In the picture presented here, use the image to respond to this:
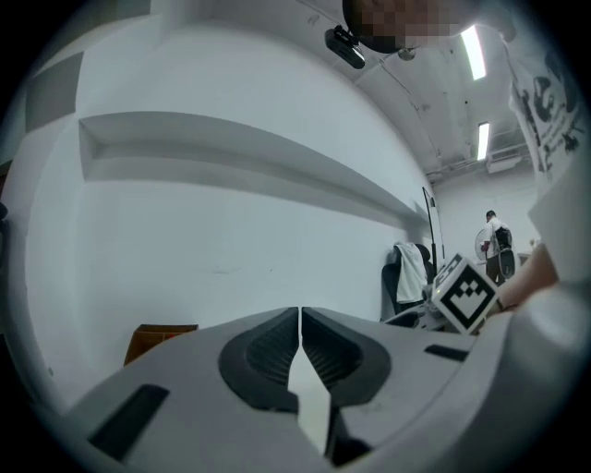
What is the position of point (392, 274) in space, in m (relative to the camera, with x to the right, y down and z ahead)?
(0.695, 0.283, 0.873)

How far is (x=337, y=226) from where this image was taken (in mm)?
702

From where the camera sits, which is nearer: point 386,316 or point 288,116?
point 288,116

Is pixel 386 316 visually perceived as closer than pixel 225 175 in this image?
No

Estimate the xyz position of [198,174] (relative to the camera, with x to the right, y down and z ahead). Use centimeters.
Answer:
(-33.4, -20.9, 39.1)

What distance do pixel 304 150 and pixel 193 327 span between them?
0.713 meters

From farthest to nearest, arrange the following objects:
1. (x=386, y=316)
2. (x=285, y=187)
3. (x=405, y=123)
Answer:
(x=405, y=123) > (x=386, y=316) > (x=285, y=187)

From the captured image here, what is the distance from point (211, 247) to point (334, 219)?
56.5cm

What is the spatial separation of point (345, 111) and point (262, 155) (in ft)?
1.860

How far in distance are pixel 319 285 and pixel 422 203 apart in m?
1.671

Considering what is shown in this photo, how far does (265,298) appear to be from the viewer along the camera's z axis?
47.3cm

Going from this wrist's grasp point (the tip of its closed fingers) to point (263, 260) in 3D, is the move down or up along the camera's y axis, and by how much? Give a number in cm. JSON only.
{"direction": "down", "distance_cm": 3.7}

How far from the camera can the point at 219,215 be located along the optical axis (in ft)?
1.382

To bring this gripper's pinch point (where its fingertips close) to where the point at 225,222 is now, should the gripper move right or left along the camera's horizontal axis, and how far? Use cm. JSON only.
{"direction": "left", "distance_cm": 24.3}

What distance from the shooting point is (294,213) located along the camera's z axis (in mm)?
573

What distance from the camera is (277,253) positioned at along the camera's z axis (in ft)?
1.693

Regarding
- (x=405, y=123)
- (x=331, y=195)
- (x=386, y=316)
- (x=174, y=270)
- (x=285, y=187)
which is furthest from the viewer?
(x=405, y=123)

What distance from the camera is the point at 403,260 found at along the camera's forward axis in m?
0.852

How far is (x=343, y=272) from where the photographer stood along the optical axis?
27.50 inches

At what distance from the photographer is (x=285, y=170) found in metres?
0.574

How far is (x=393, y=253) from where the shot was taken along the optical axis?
3.072ft

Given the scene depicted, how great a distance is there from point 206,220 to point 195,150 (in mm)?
267

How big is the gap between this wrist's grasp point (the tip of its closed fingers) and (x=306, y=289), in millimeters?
491

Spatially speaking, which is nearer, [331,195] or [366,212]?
[331,195]

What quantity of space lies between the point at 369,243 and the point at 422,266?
1.624ft

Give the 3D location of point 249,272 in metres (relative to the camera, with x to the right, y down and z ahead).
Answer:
(-0.161, 0.128, 0.455)

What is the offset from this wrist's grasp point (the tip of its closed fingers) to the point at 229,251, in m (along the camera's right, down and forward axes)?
(-0.228, -0.001, 0.319)
